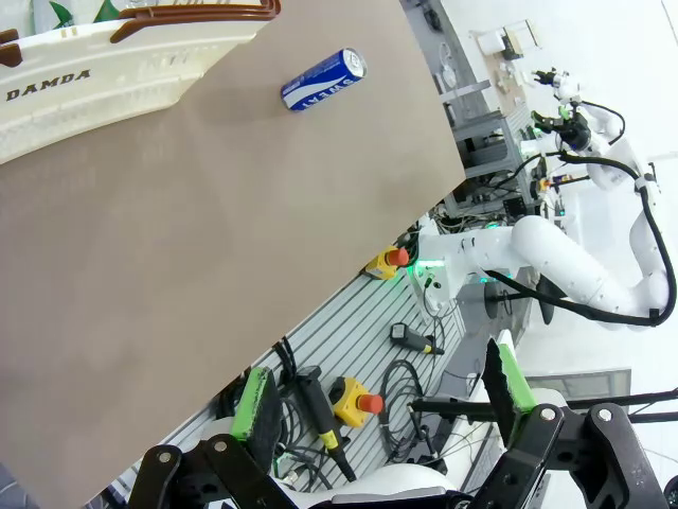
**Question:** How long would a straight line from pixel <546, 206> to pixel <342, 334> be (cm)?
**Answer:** 242.5 cm

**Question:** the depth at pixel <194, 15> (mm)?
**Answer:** 221 mm

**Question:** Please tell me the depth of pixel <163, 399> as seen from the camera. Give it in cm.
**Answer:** 38.1 cm

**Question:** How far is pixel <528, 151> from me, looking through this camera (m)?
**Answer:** 2.379 m

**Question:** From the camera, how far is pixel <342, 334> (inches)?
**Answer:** 32.2 in

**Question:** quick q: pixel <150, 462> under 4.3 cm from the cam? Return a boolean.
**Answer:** false

